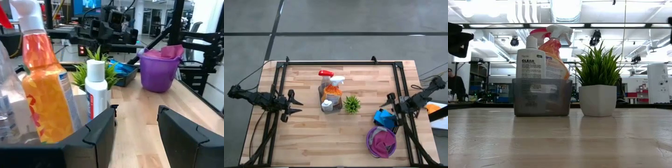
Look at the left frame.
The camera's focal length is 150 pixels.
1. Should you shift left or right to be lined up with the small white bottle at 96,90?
left
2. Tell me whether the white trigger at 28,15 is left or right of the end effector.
left
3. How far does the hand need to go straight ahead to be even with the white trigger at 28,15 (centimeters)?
15.1
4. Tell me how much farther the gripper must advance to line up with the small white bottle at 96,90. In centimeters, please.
10.2
